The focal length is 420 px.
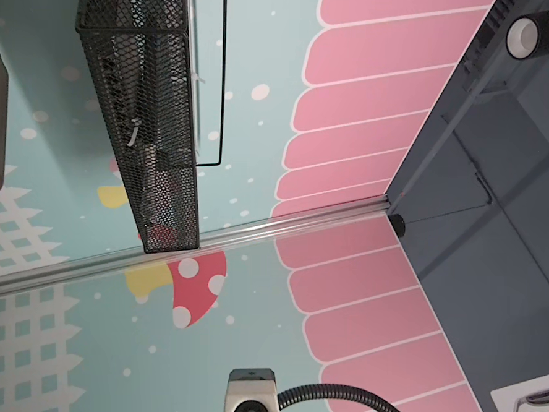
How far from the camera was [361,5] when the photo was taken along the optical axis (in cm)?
61.3

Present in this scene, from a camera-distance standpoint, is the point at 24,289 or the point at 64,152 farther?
the point at 24,289

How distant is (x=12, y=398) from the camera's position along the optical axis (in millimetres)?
746

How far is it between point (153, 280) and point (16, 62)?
54.1 cm

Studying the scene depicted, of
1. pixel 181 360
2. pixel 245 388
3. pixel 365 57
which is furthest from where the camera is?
pixel 181 360

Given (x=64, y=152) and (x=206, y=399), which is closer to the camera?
(x=64, y=152)

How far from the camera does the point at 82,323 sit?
84.3 centimetres

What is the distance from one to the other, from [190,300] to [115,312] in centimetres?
16.2

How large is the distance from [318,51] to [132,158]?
35.7 cm

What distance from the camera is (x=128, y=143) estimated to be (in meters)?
0.382

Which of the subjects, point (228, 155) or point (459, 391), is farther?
point (459, 391)

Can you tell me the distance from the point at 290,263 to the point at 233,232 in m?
0.152

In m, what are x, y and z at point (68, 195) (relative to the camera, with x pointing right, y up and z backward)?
(-0.367, 0.017, -0.704)

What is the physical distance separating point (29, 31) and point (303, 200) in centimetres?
66.4

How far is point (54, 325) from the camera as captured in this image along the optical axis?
2.725 feet

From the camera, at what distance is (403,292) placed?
0.998 m

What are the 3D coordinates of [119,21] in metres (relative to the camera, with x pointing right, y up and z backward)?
(-0.121, 0.133, -0.314)

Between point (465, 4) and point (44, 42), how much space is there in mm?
612

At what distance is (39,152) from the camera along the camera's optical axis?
606 millimetres

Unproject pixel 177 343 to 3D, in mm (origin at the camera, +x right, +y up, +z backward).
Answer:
(-210, -272, -856)

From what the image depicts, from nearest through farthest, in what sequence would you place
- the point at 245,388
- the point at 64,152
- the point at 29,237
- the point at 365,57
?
1. the point at 245,388
2. the point at 64,152
3. the point at 365,57
4. the point at 29,237

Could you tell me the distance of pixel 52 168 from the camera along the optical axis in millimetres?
642

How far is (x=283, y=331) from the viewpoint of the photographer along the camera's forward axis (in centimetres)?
90.4
